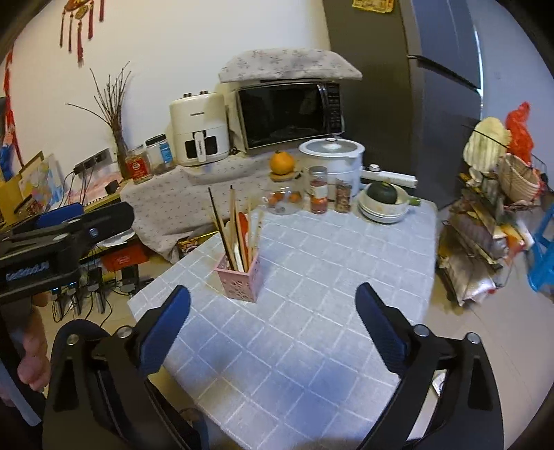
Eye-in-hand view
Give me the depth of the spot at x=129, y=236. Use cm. 79.1
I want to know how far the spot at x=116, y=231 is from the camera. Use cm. 10.8
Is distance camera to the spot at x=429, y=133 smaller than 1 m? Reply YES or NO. YES.
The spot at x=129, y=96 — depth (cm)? 71.3
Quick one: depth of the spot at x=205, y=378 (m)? 0.307
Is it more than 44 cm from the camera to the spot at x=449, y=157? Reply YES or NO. YES.
